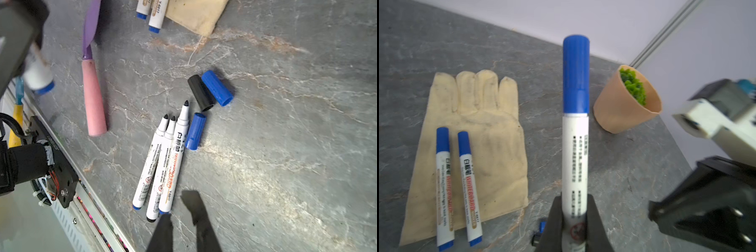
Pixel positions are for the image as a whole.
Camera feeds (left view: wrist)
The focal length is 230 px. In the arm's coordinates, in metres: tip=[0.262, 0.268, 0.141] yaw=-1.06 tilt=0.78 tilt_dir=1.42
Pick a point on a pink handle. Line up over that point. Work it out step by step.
Pink handle: at (94, 98)
Going straight down, the gripper lands at: (274, 154)
Error right in the picture ~ -0.237 m
Error up in the picture ~ 0.039 m
Picture right, in the arm's axes = (cos(yaw), sin(yaw)) = (cos(-1.06), sin(-1.06)) = (0.489, -0.872)
Picture up, in the arm's axes = (-sin(yaw), cos(yaw)) = (0.872, 0.489)
Move = error right * picture right + error up * picture up = -0.237 * (0.489, -0.872) + 0.039 * (0.872, 0.489) = (-0.082, 0.226) m
New position = tip + move = (0.262, 0.268) + (-0.082, 0.226) = (0.180, 0.494) m
Distance to move = sqrt((-0.082)**2 + 0.226**2) = 0.240 m
Lined up to begin with (within 0.02 m)? 0.240 >= 0.02, so no
